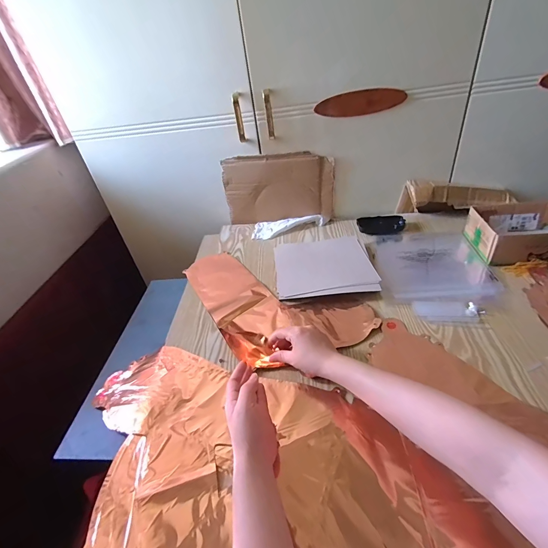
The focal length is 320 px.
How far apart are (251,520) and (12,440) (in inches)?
30.84

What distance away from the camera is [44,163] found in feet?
2.77

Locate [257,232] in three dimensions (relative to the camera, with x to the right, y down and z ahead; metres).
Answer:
(-0.045, -0.111, 0.850)

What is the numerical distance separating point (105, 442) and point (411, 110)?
87.8 cm

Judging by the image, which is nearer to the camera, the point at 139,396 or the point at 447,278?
the point at 139,396

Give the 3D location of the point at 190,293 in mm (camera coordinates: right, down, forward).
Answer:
(-180, 43, 684)

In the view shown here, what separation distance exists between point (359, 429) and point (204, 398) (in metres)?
0.23

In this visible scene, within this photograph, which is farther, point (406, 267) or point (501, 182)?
point (501, 182)

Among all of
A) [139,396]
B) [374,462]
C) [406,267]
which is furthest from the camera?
[406,267]

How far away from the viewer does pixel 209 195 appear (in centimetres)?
89.0

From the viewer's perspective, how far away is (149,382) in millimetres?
521

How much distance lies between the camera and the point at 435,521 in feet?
1.12

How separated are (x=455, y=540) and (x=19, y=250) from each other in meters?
0.96

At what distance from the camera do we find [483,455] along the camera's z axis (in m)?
0.29

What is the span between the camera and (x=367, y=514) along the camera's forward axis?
13.74 inches

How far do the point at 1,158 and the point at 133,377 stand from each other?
2.906 ft

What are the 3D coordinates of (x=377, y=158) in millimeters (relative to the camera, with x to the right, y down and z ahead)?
(269, -301, 825)

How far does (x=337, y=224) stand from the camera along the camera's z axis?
83.5 centimetres

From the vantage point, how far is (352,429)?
0.43 m

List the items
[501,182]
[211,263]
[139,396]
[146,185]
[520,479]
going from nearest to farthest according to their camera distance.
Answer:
[520,479]
[139,396]
[211,263]
[146,185]
[501,182]

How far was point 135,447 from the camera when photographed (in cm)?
44.2

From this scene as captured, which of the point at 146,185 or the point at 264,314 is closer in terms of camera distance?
the point at 264,314

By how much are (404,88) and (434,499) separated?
769 millimetres
